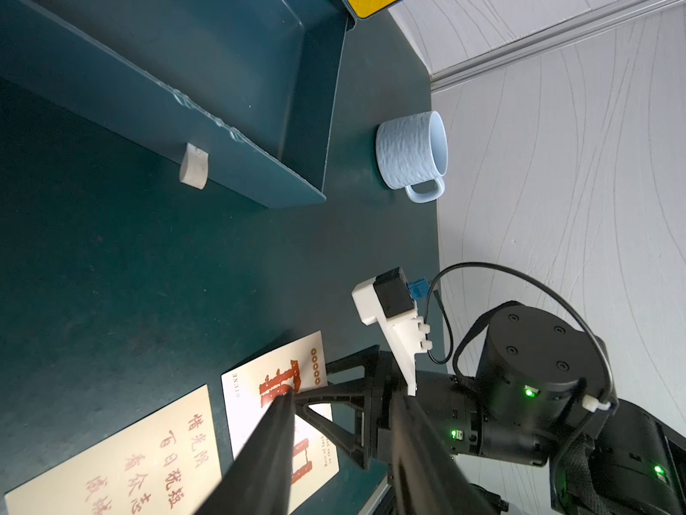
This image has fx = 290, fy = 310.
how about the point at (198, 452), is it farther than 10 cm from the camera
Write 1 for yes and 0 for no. 1
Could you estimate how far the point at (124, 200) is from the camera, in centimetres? approx. 17.6 cm
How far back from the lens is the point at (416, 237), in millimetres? approx. 562 mm
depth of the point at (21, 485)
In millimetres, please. approx. 141 mm
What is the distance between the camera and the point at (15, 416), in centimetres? approx. 14.0 cm
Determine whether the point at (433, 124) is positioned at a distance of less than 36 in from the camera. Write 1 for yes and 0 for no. 1
